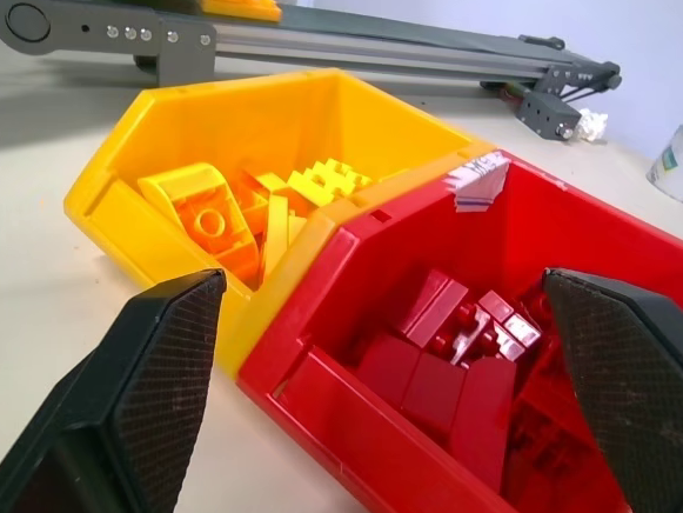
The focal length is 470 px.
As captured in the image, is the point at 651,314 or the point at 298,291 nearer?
the point at 651,314

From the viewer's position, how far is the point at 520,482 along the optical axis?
0.527 ft

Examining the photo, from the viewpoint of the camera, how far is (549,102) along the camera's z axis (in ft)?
1.87

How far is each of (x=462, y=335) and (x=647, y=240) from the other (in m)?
0.10

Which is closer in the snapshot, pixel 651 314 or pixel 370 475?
pixel 651 314

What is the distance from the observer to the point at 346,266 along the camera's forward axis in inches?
5.76

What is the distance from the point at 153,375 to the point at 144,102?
161mm

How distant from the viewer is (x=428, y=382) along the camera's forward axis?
166mm

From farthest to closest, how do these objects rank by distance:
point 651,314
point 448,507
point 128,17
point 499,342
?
point 128,17
point 499,342
point 448,507
point 651,314

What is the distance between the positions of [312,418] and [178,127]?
145 millimetres

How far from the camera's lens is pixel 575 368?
91mm

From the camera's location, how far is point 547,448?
0.547 feet

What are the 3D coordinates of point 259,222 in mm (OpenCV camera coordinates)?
(-42, -17, 235)

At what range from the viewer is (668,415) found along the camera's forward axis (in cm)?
6.5

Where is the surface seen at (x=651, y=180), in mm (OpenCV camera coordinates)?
(355, -87, 528)

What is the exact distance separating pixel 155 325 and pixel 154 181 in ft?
0.43

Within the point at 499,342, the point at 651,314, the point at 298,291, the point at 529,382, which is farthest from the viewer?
the point at 499,342

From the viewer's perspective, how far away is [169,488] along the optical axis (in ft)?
0.23

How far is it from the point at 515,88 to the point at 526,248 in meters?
0.46

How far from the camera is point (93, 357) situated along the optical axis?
0.07 metres

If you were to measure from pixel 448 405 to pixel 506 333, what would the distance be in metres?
0.06

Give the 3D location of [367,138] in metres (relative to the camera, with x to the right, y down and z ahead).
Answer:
(0.015, -0.070, 0.277)

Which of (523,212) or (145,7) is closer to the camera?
(523,212)
